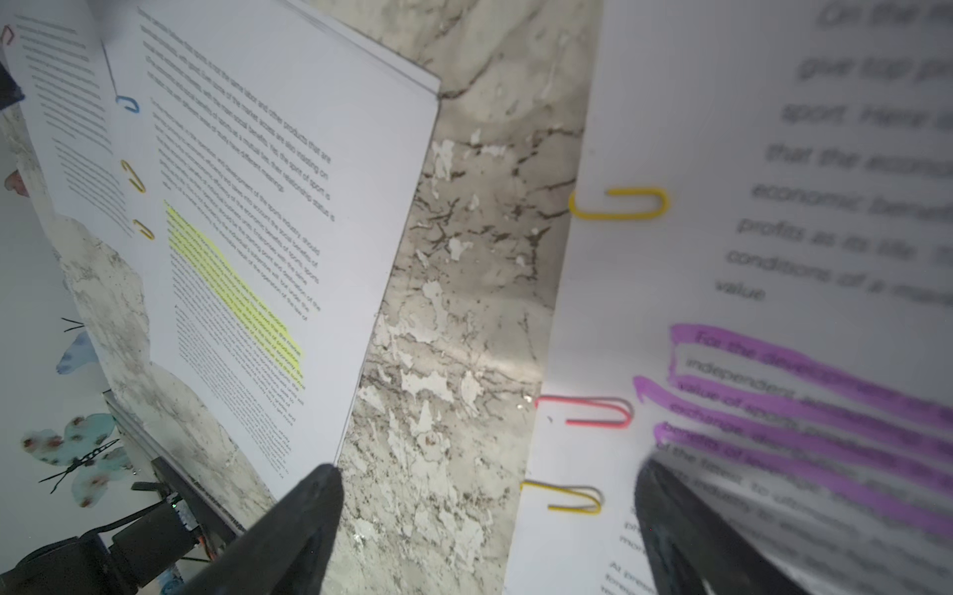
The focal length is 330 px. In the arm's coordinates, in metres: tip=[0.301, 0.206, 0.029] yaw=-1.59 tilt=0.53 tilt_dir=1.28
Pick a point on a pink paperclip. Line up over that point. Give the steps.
Pink paperclip: at (587, 410)
Where the gripper would land: (517, 430)
Error right in the picture ≈ 0.023 m
Error up in the picture ≈ 0.016 m
Picture right, in the arm's axes = (cos(yaw), sin(yaw)) = (cos(-1.59), sin(-1.59)) = (-0.019, -1.000)
Picture up, in the arm's axes = (-sin(yaw), cos(yaw)) = (1.000, -0.019)
Move = error right × picture right + error up × picture up = 0.023 × (-0.019, -1.000) + 0.016 × (1.000, -0.019) = (0.016, -0.023) m
New position = tip + move = (0.301, 0.206) + (0.016, -0.023) = (0.317, 0.183) m
Distance to move = √(0.016² + (-0.023)²) = 0.028 m
Lined up before moving (within 0.02 m)? 0.028 ≥ 0.02, so no
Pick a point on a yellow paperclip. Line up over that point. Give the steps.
Yellow paperclip: at (618, 204)
Where the gripper would land: (517, 430)
Error right in the picture ≈ 0.025 m
Error up in the picture ≈ 0.072 m
Picture right, in the arm's axes = (cos(yaw), sin(yaw)) = (cos(-1.59), sin(-1.59)) = (-0.019, -1.000)
Picture up, in the arm's axes = (-sin(yaw), cos(yaw)) = (1.000, -0.019)
Move = error right × picture right + error up × picture up = 0.025 × (-0.019, -1.000) + 0.072 × (1.000, -0.019) = (0.072, -0.026) m
New position = tip + move = (0.301, 0.206) + (0.072, -0.026) = (0.373, 0.180) m
Distance to move = √(0.072² + (-0.026)²) = 0.077 m
Lined up before moving (within 0.02 m)? 0.077 ≥ 0.02, so no
